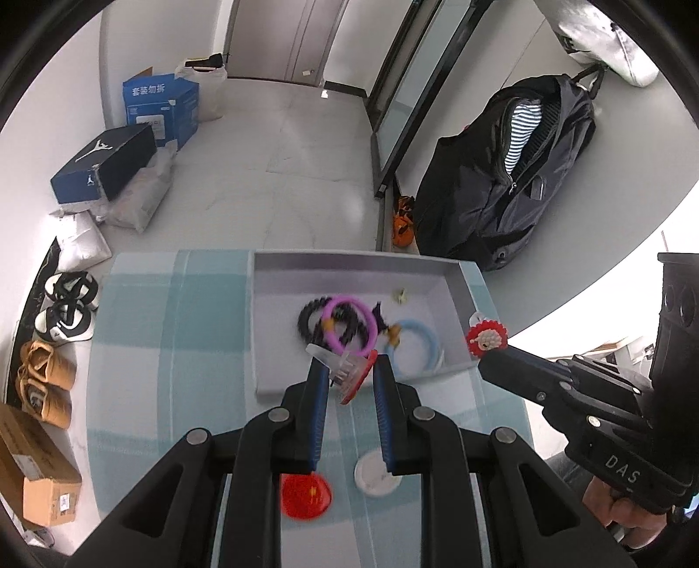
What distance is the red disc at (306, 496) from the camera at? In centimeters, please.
15.7 centimeters
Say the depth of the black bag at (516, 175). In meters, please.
0.339 meters
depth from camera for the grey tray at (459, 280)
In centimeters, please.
23.7 centimeters
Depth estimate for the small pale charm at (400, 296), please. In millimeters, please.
268 millimeters
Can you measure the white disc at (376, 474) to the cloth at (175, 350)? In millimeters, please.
192 millimeters
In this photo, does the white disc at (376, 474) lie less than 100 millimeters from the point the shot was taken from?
no
